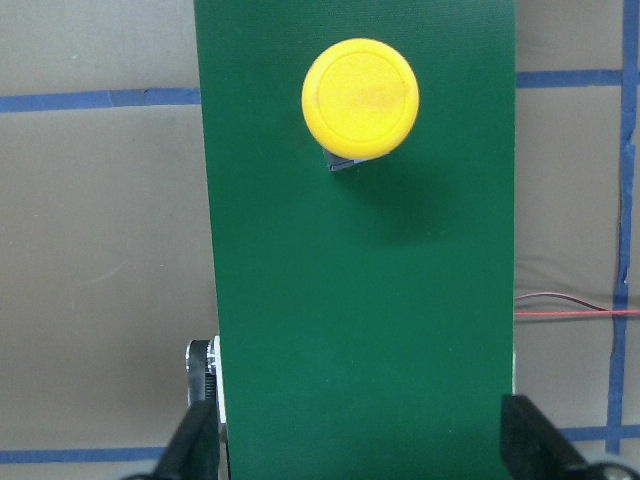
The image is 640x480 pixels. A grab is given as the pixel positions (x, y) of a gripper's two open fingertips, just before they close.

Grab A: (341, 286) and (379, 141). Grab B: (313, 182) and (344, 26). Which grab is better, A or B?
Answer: B

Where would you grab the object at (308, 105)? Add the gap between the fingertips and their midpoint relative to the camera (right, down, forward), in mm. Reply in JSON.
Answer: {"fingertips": [[282, 75], [424, 147]], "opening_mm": 60, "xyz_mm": [12, -49, 177]}

